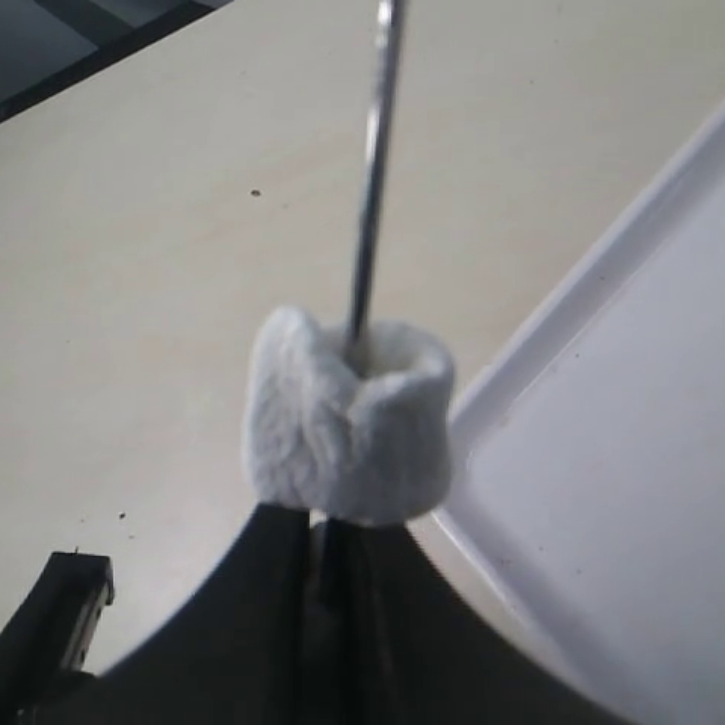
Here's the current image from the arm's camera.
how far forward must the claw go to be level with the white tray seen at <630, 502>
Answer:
123 millimeters
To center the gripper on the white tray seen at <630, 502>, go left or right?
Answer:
Right
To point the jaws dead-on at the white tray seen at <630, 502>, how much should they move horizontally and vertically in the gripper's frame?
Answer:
108 millimeters to the right, then 76 millimeters down
